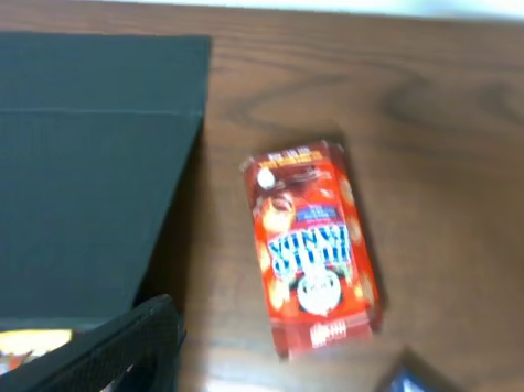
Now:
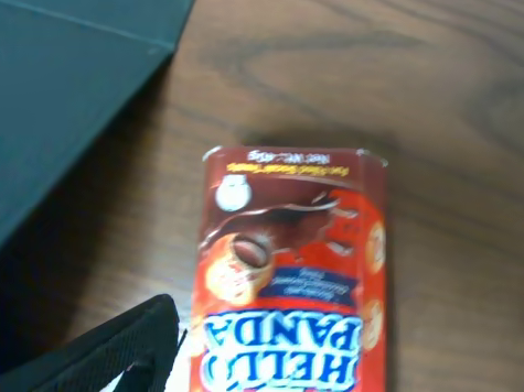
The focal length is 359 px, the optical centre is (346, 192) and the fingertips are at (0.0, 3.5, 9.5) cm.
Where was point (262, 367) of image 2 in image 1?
[303, 259]
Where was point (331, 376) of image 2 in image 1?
[338, 256]
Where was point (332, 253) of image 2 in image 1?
[323, 195]
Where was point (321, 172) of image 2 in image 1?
[307, 156]
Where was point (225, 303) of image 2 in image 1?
[275, 232]
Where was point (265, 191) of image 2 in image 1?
[281, 173]
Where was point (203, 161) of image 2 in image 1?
[242, 169]
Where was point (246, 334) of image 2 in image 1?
[290, 244]
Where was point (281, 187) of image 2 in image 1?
[289, 169]
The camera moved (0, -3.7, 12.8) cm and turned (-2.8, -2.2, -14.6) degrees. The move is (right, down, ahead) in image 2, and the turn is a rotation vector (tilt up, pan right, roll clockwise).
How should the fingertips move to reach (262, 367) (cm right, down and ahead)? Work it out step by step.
In image 1: (303, 259)
Lens distortion: small
Without the rotation = (303, 259) rotated by (2.8, 2.2, 14.6) degrees = (304, 230)
Shift in y = 230 − 367 = -137 px
Pixels from centre = 230 − 192 = 38 px
Depth = (focal length × move down − pixels from centre × move ahead) ÷ shift = (359 × (-3.7) − 38 × 12.8) ÷ (-137) = (-1328.3 − 486.4) ÷ (-137) = -1814.7 ÷ (-137) = 13.2 cm
Right of the camera = (x − centre x) × depth ÷ focal length = (262 − 346) × 13.2 ÷ 359 = -3.1 cm
Down from the camera = (y − centre y) × depth ÷ focal length = (367 − 192) × 13.2 ÷ 359 = 6.4 cm
From the fingertips = (right, down, depth) − fingertips = (-3.1, 6.4, 13.2) − (0.0, 3.5, 9.5) = (-3.1, 2.9, 3.7) cm
If I closed now, would that point be between the fingertips? no
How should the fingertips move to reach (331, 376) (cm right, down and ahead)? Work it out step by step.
In image 1: (338, 256)
Lens distortion: small
Without the rotation = (338, 256) rotated by (2.8, 2.2, 14.6) degrees = (338, 236)
Shift in y = 236 − 376 = -140 px
Pixels from centre = 236 − 192 = 44 px
Depth = (focal length × move down − pixels from centre × move ahead) ÷ shift = (359 × (-3.7) − 44 × 12.8) ÷ (-140) = (-1328.3 − 563.2) ÷ (-140) = -1891.5 ÷ (-140) = 13.5 cm
Right of the camera = (x − centre x) × depth ÷ focal length = (331 − 346) × 13.5 ÷ 359 = -0.6 cm
Down from the camera = (y − centre y) × depth ÷ focal length = (376 − 192) × 13.5 ÷ 359 = 6.9 cm
From the fingertips = (right, down, depth) − fingertips = (-0.6, 6.9, 13.5) − (0.0, 3.5, 9.5) = (-0.6, 3.4, 4.0) cm
If I closed now, would that point be between the fingertips? no
